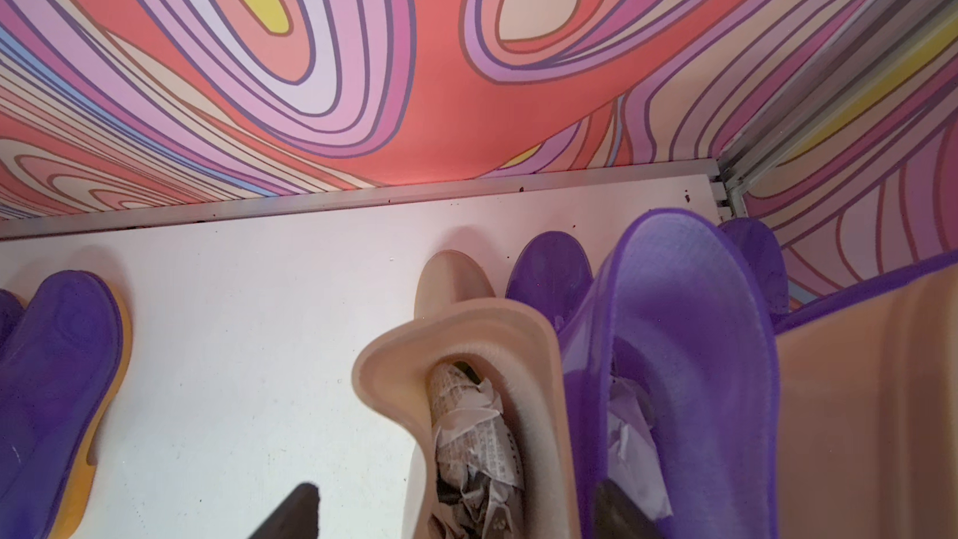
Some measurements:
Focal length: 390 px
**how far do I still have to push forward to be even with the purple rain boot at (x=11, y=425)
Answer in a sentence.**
The remaining forward travel before the fingers are even with the purple rain boot at (x=11, y=425) is 164 mm.

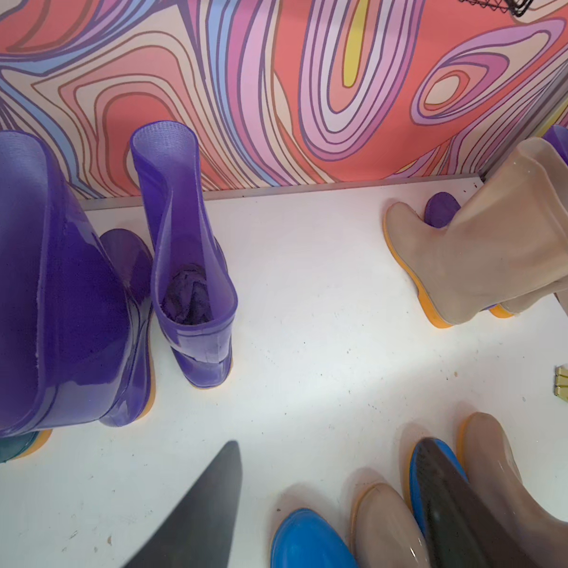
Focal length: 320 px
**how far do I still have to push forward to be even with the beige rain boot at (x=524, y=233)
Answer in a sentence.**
The remaining forward travel before the fingers are even with the beige rain boot at (x=524, y=233) is 293 mm.

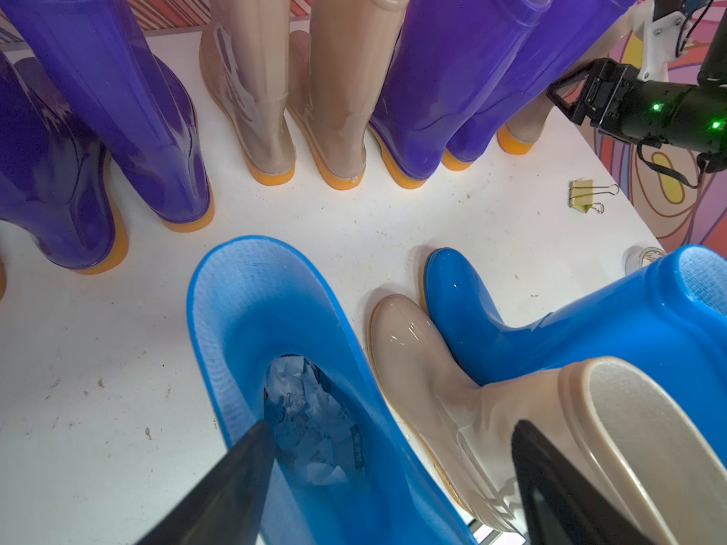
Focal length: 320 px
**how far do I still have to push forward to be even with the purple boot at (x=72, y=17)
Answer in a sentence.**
The remaining forward travel before the fingers are even with the purple boot at (x=72, y=17) is 117 mm.

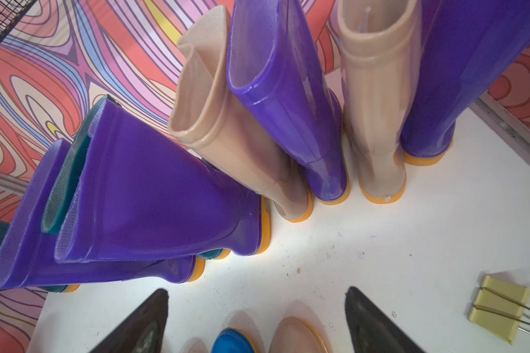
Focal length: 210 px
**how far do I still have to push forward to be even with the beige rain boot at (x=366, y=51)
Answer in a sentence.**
The remaining forward travel before the fingers are even with the beige rain boot at (x=366, y=51) is 62 mm.

